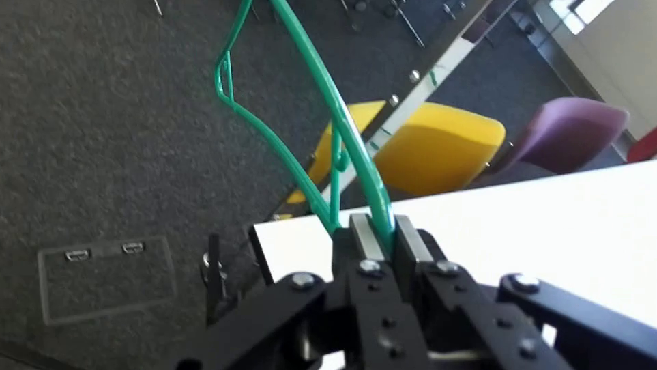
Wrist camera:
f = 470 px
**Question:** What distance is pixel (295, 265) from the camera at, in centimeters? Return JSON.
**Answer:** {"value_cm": 65.7}

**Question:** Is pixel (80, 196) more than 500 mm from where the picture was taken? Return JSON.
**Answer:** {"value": true}

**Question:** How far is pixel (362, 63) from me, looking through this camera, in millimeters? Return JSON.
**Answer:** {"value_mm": 2394}

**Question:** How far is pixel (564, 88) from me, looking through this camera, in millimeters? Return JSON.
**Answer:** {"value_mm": 3432}

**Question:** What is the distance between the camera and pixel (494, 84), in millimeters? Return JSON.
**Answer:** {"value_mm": 3011}

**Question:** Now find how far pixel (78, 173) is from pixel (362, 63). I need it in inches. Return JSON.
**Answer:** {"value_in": 59.3}

